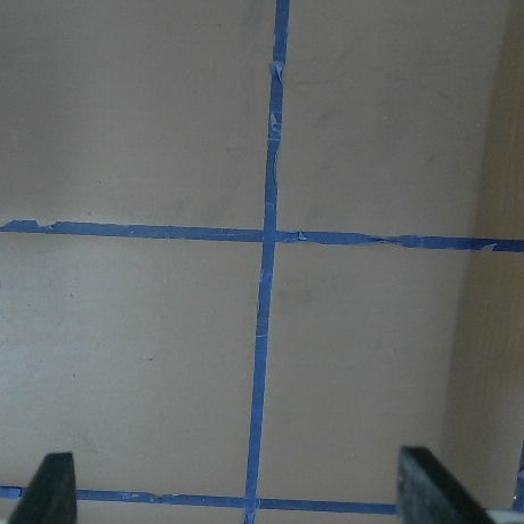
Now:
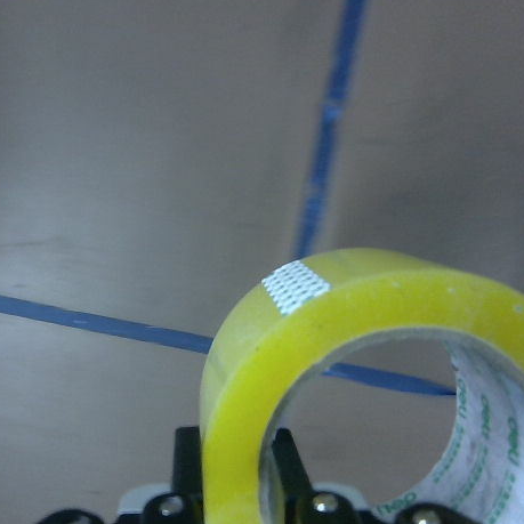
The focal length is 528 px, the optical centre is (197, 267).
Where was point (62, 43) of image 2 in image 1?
[119, 47]
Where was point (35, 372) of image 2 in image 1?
[122, 274]
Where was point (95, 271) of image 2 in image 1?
[156, 193]
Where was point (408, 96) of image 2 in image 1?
[337, 48]
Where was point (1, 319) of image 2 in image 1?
[95, 239]
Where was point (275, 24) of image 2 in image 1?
[251, 17]
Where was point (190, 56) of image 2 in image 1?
[201, 43]
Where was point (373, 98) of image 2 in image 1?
[317, 53]
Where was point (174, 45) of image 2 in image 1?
[190, 38]
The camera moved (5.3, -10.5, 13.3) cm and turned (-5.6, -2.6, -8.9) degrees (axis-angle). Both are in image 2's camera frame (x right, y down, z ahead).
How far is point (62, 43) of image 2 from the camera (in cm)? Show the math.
Same point in image 1: (119, 47)
Lens distortion: small
Without the rotation = (119, 47) rotated by (5.6, 2.6, 8.9) degrees = (181, -23)
Shift in x = 181 - 62 = 119 px
Pixels from centre = 181 - 197 = -16 px
Depth = (focal length * move right - pixels from centre * move ahead) / shift = (528 * 5.3 - (-16) * 13.3) / 119 = (2798.4 - (-212.8)) / 119 = 3011.2 / 119 = 25.3 cm
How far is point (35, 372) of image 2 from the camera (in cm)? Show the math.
Same point in image 1: (122, 274)
Lens distortion: small
Without the rotation = (122, 274) rotated by (5.6, 2.6, 8.9) degrees = (150, 213)
Shift in y = 213 - 372 = -159 px
Pixels from centre = 213 - 267 = -54 px
Depth = (focal length * move down - pixels from centre * move ahead) / shift = (528 * (-10.5) - (-54) * 13.3) / (-159) = (-5544 - (-718.2)) / (-159) = -4825.8 / (-159) = 30.4 cm
